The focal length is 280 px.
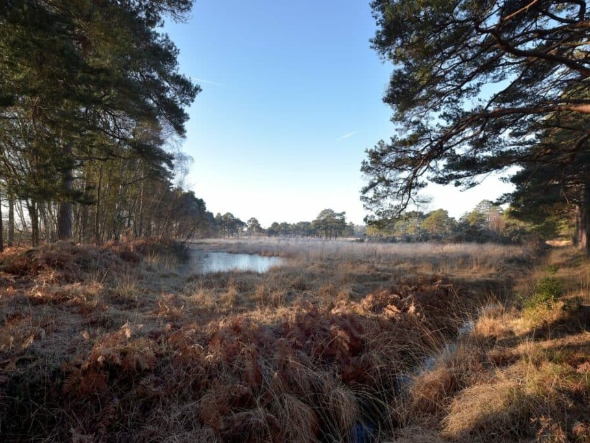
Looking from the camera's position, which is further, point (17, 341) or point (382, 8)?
point (382, 8)

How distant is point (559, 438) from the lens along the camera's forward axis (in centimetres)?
211

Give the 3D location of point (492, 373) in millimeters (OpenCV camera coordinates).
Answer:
(2313, 1793, 3340)

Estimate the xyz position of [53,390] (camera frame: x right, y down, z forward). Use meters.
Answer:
(-2.16, 1.51, 2.38)

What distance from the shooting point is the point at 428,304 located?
6.31 m

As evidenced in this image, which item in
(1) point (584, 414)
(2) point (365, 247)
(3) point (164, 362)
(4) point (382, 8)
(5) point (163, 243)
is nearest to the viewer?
(1) point (584, 414)

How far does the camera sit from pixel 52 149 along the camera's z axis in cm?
611

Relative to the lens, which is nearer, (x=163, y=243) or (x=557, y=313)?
(x=557, y=313)

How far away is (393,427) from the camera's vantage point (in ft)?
10.4

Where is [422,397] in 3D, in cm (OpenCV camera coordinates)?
(147, 204, 325)

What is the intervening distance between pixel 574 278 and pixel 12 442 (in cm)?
1036

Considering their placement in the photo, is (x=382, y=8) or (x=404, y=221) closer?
(x=382, y=8)

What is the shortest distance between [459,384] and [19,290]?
687 cm

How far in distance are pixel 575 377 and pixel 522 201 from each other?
14.9 meters

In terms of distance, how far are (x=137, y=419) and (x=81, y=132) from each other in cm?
758

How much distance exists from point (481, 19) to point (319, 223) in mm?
67525

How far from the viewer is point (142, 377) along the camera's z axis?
8.97 feet

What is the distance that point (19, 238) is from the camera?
63.0 ft

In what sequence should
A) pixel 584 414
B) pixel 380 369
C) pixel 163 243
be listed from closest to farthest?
1. pixel 584 414
2. pixel 380 369
3. pixel 163 243

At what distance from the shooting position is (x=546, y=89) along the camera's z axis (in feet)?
22.2

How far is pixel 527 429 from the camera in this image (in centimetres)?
235

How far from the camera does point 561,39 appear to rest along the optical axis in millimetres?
5732

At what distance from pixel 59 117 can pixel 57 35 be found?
90.7 inches
